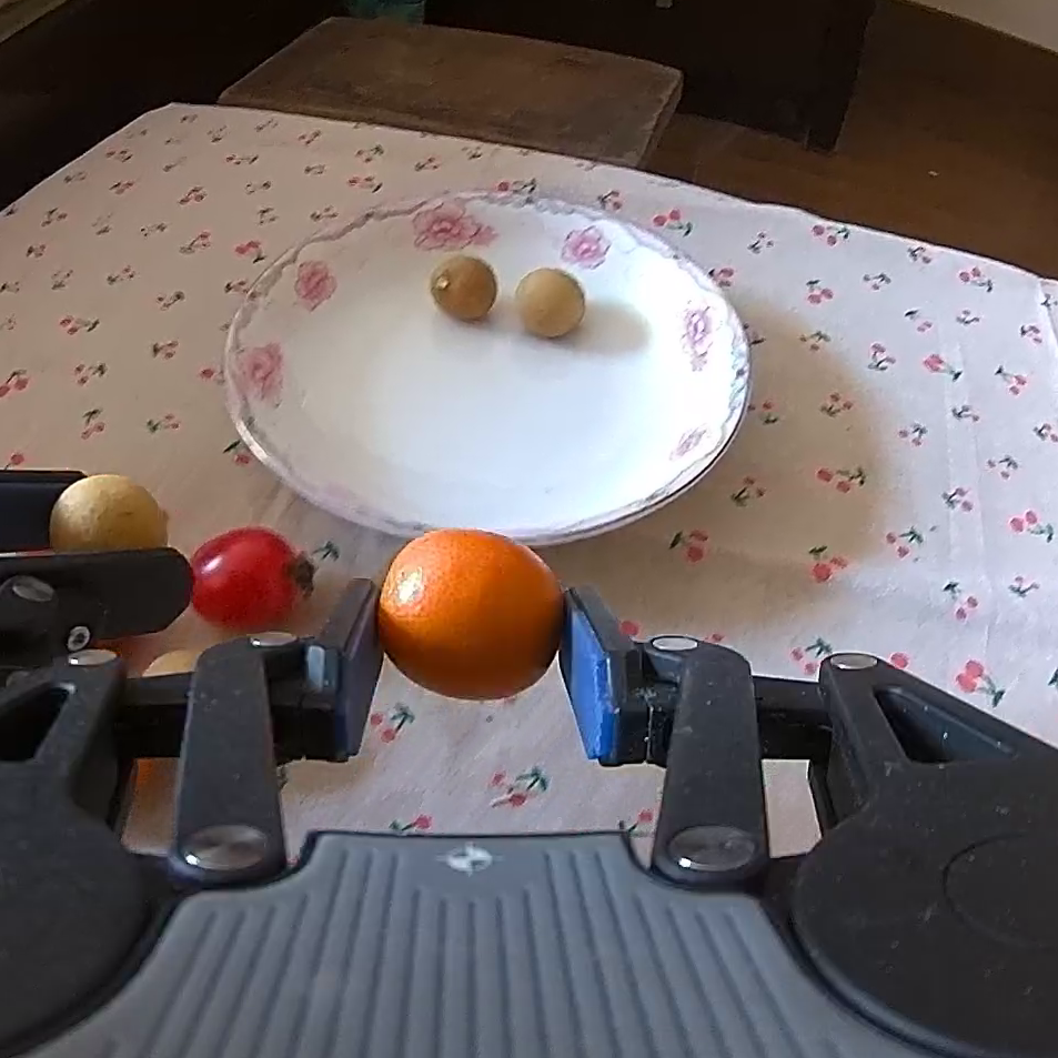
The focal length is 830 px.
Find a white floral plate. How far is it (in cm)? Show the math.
Pixel: (406, 417)
Endpoints: (227, 348), (749, 383)
Span in pixels = √((749 − 227)² + (383 − 348)²) = 523 px
True span ≈ 18.1 cm
Depth = focal length × true span ÷ span in pixels = 830 × 18.1 ÷ 523 = 28.7 cm
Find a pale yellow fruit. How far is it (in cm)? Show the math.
Pixel: (548, 298)
Endpoints: (515, 303), (585, 303)
Span in pixels = 585 − 515 = 70 px
True span ≈ 2.7 cm
Depth = focal length × true span ÷ span in pixels = 830 × 2.7 ÷ 70 = 32.0 cm
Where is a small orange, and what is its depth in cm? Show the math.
Pixel: (469, 603)
Endpoints: (454, 696), (486, 532)
Span in pixels = √((486 − 454)² + (696 − 532)²) = 167 px
True span ≈ 2.8 cm
Depth = focal length × true span ÷ span in pixels = 830 × 2.8 ÷ 167 = 13.9 cm
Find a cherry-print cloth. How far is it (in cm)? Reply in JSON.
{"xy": [931, 489], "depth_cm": 27.4}
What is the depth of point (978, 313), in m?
0.343
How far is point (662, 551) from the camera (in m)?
0.261
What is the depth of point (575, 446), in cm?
28.8
